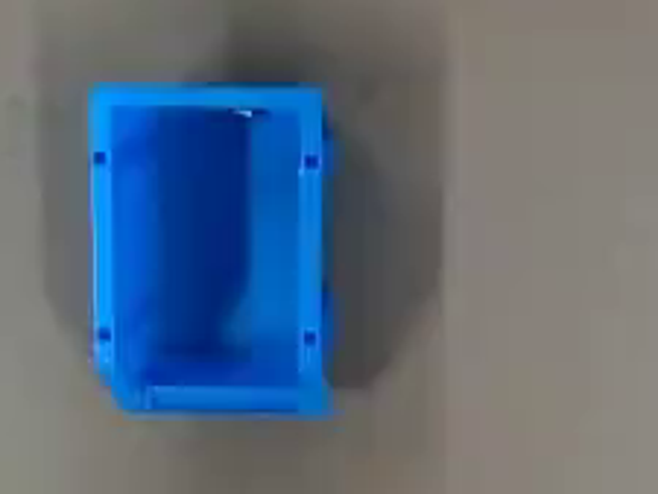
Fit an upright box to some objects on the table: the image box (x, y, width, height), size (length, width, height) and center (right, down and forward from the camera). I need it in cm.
- blue plastic box: [88, 85, 242, 330], [17.2, 11.4, 8.3], [-5.4, 0.2, 60.3] cm

